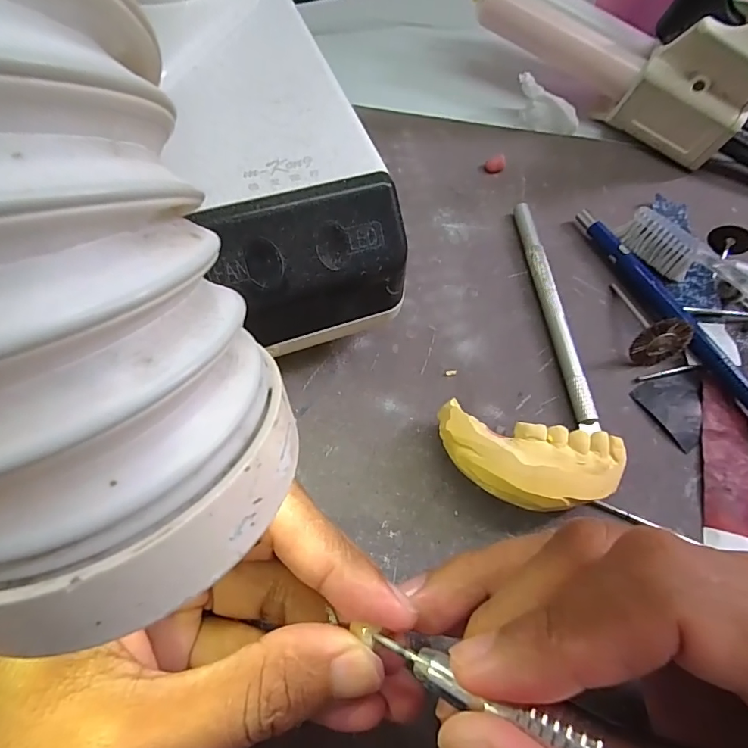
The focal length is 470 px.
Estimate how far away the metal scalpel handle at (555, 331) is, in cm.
21.1
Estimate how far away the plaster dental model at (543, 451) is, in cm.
16.7
